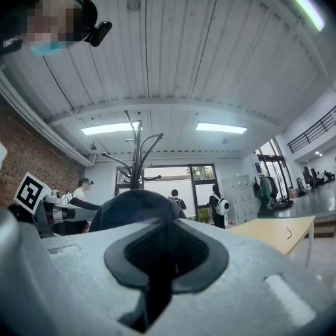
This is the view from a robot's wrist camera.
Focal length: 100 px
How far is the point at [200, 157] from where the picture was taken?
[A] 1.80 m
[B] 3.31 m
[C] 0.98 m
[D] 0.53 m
B
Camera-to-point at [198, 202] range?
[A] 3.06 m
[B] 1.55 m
A
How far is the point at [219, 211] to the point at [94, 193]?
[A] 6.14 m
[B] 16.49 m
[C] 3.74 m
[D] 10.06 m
C
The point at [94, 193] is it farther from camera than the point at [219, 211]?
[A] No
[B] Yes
B
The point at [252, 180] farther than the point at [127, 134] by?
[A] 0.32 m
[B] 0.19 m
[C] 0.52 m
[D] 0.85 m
D
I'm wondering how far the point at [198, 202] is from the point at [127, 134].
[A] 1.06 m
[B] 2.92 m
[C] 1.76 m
B
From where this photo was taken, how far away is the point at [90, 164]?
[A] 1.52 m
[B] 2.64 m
B
